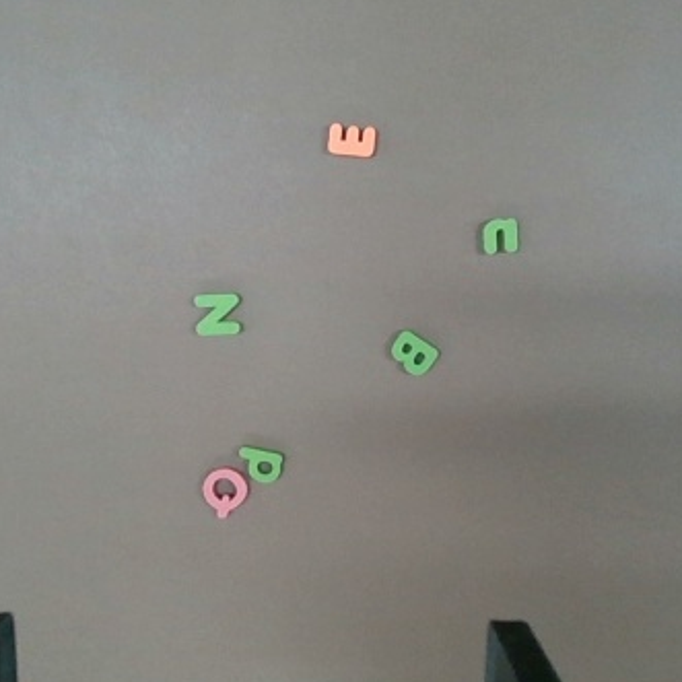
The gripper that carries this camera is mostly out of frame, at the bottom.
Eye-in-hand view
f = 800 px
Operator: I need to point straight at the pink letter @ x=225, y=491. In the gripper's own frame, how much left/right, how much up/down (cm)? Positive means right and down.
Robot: (-4.9, 7.7)
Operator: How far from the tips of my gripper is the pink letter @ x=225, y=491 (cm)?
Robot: 44.2
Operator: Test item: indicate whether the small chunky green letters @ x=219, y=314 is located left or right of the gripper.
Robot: left
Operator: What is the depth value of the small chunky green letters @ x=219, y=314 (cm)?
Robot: 58.1
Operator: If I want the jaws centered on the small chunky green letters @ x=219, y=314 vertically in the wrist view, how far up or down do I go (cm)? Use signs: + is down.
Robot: -5.6
